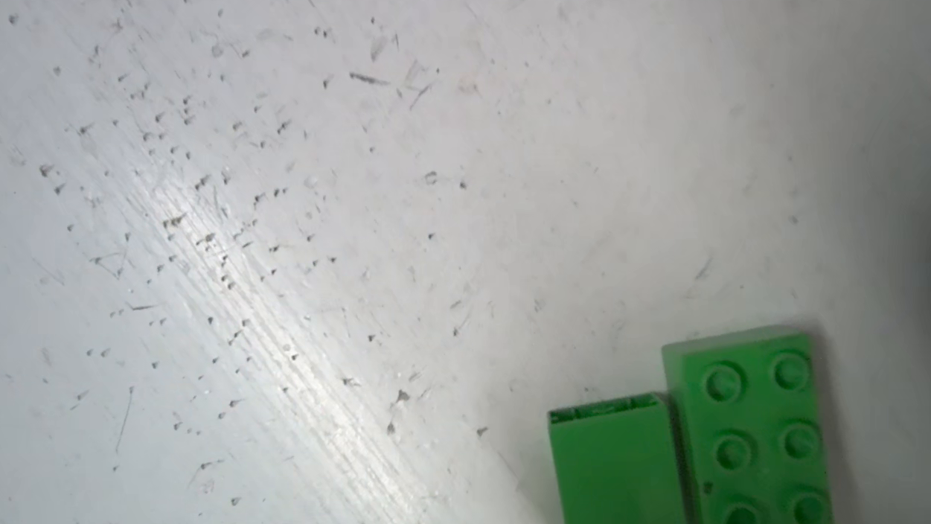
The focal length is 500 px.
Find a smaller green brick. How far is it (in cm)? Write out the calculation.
Position in the image: (614, 441)
Opposite edges: (560, 497), (679, 476)
Apparent span = √((679 − 560)² + (497 − 476)²) = 121 px
Real span ≈ 3.1 cm
Depth = focal length × real span / apparent span = 500 × 3.1 / 121 = 12.8 cm
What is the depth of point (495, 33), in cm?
14.1
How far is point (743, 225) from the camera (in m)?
0.140
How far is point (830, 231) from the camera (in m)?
0.138
